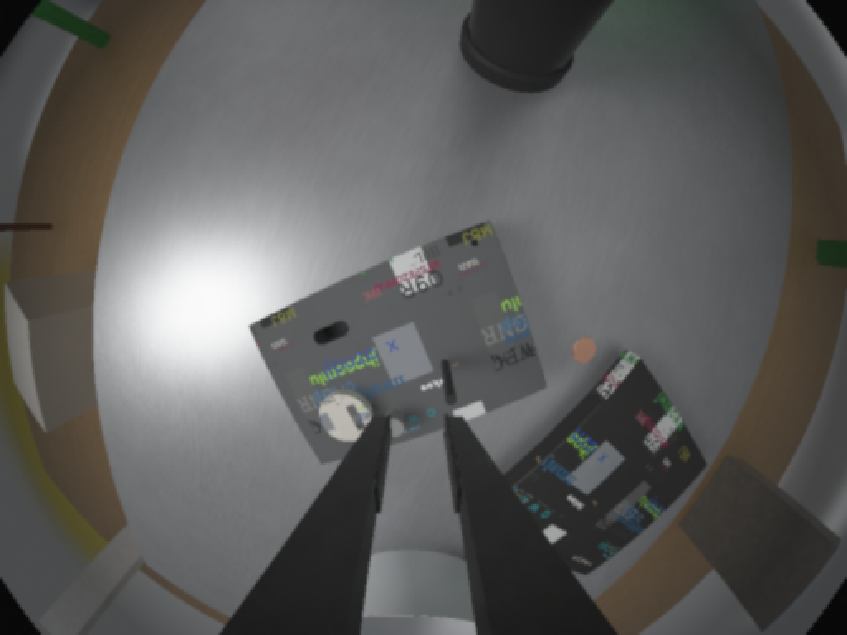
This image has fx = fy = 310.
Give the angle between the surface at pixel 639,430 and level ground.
about 0 degrees

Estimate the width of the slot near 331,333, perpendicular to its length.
about 1.0 cm

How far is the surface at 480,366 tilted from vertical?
about 90 degrees

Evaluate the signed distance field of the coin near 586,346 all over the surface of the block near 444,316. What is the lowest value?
about 3.5 cm

